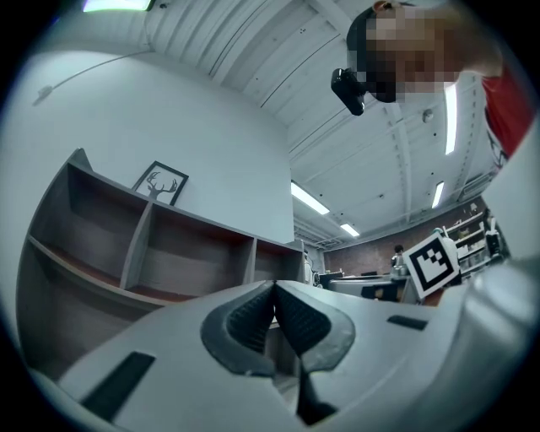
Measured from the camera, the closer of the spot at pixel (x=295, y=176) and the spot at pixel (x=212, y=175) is the spot at pixel (x=212, y=175).
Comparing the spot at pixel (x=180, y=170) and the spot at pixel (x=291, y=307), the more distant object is the spot at pixel (x=180, y=170).
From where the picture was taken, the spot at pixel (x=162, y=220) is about 0.352 m away.
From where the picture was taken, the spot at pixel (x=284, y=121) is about 1.664 m away.
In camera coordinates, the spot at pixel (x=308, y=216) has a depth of 4.035 m.
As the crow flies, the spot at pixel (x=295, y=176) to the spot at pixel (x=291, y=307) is 2.751 m.
